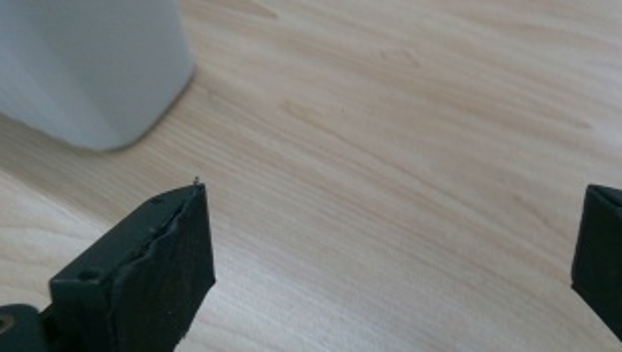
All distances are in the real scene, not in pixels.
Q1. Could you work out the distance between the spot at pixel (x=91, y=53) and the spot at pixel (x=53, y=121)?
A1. ~3.9 cm

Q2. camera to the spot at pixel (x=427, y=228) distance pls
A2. ~17.9 cm

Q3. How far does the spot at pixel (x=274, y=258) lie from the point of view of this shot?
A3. ~17.5 cm

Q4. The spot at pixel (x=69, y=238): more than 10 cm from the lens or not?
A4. Yep

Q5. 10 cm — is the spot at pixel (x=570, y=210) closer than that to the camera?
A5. Nope

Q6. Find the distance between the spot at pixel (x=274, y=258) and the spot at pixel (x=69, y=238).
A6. ~8.2 cm

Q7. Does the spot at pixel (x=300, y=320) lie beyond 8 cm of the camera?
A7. Yep

